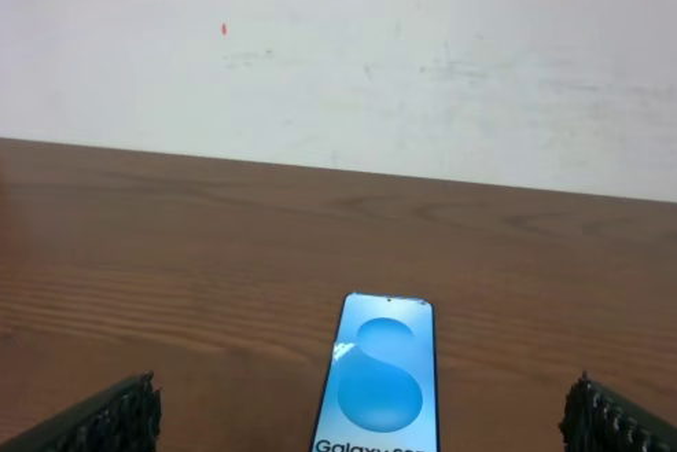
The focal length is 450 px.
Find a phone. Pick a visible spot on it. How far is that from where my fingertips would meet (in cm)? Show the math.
Where the fingertips would meet: pixel (361, 401), depth ~ 9.5 cm
Phone: pixel (376, 429), depth ~ 26.7 cm
Ahead = object depth - fingertip depth = 26.7 - 9.5 = 17.2 cm
Right of the fingertips ~ 0.7 cm
Down from the fingertips ~ 7.7 cm
Total distance = sqrt(ahead**2 + right**2 + down**2) = sqrt(17.2**2 + 0.7**2 + 7.7**2) = 18.9 cm
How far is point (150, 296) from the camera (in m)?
0.366
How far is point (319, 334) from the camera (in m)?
0.344
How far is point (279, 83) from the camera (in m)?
0.565
